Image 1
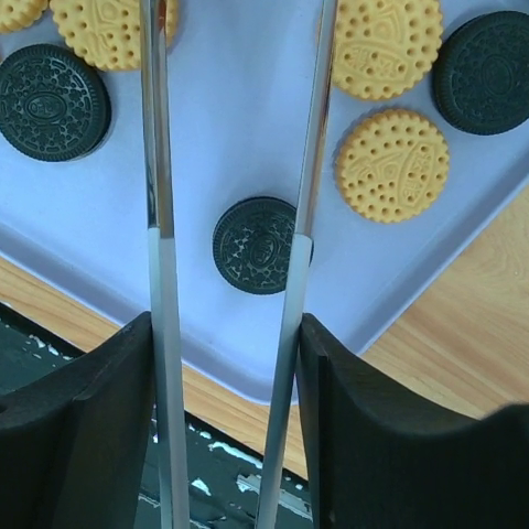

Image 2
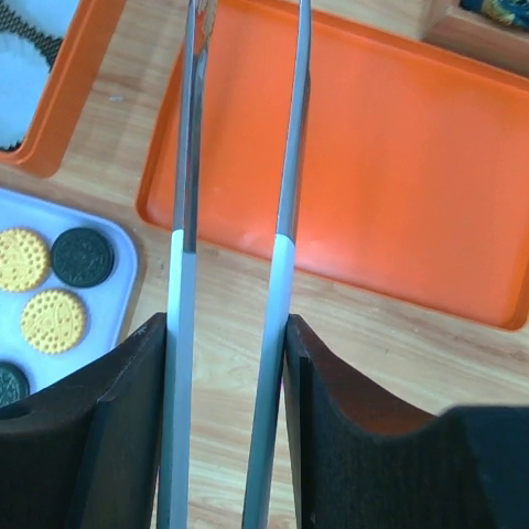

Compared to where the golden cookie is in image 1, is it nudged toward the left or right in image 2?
Left

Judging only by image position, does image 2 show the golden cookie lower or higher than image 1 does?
Lower

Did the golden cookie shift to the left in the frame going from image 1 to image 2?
Yes

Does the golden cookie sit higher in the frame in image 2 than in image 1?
No

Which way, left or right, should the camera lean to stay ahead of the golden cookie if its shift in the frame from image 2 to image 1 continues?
Right

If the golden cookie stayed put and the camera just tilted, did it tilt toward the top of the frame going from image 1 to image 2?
Yes

